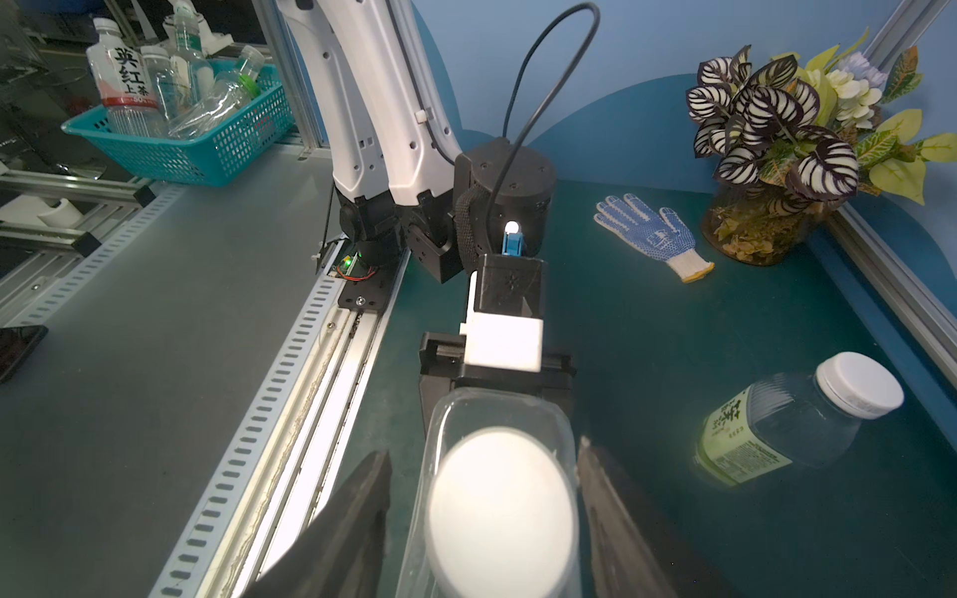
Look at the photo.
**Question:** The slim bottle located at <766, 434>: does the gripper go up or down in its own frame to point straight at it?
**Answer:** The gripper should go down.

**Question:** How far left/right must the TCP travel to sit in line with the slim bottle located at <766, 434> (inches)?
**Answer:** My estimate is 9.4 inches right.

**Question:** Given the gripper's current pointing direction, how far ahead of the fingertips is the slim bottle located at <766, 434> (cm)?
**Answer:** About 14.1 centimetres, forward only.

